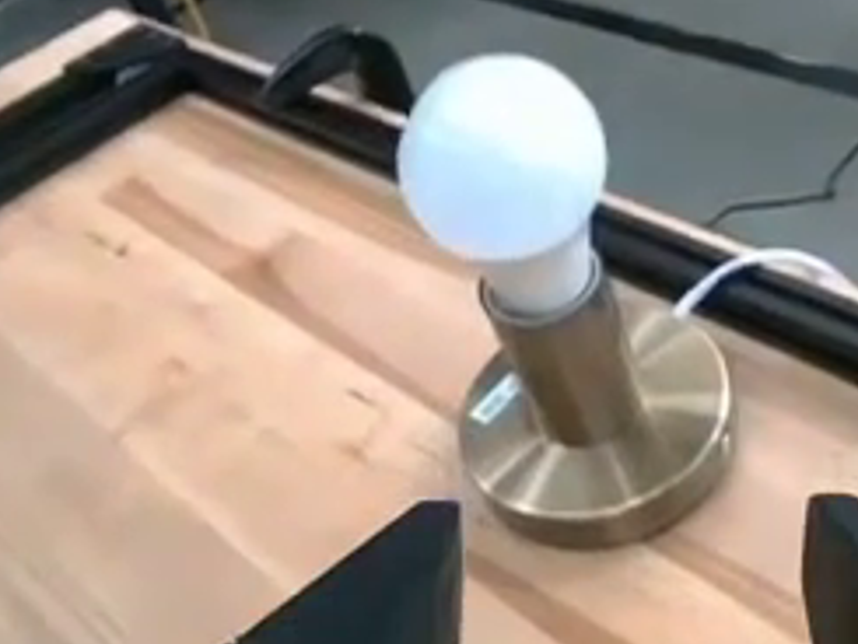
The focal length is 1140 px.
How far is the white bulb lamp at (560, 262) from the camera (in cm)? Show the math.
Actual span ≈ 15.6 cm
Edges: (514, 56), (622, 541)
Span in the image = √((622 - 514)² + (541 - 56)²) = 497 px
Depth = focal length · actual span / span in the image = 1140 · 15.6 / 497 = 35.8 cm
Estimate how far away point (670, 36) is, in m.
2.31
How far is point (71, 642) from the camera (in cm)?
39.3
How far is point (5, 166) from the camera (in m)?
0.65
